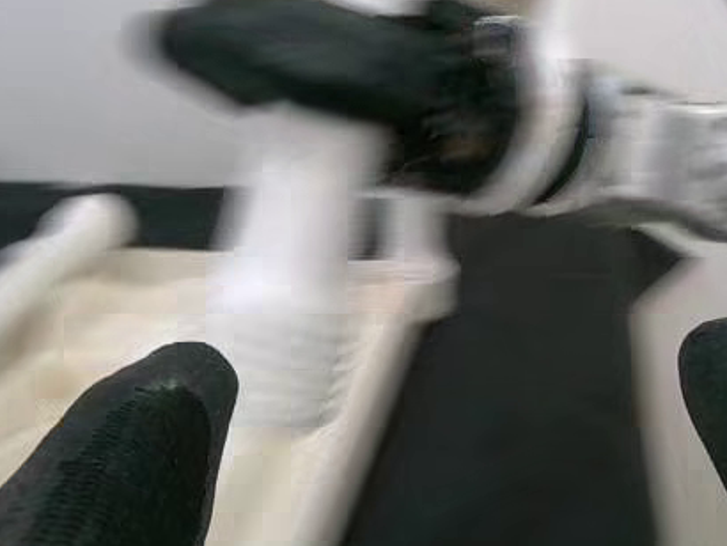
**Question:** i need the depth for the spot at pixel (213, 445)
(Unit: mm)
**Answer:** 94 mm

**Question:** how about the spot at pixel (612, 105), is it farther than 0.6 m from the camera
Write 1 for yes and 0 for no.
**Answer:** 0

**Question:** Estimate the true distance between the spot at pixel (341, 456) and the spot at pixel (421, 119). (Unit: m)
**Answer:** 0.223 m

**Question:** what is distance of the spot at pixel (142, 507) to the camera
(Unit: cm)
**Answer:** 7.2 cm

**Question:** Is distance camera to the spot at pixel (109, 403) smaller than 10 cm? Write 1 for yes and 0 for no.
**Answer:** 1

